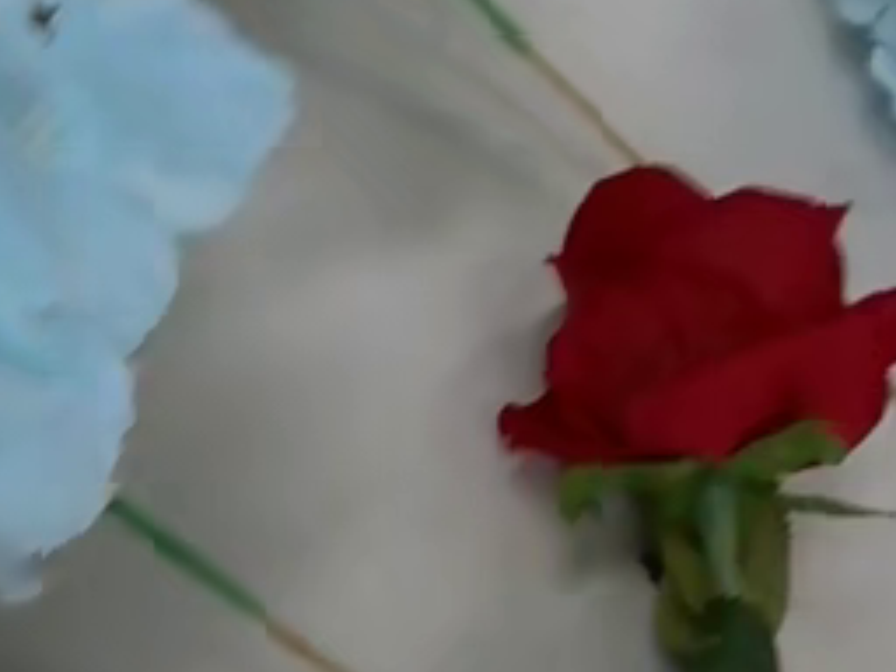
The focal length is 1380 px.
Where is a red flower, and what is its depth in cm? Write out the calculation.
Pixel: (670, 316)
Opposite edges: (568, 306), (886, 373)
Size in the image = sqrt((886 - 568)^2 + (373 - 306)^2) = 325 px
True size ≈ 6.8 cm
Distance = focal length * true size / size in the image = 1380 * 6.8 / 325 = 28.9 cm
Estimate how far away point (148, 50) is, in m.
0.189
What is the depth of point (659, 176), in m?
0.296
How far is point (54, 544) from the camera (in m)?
0.174
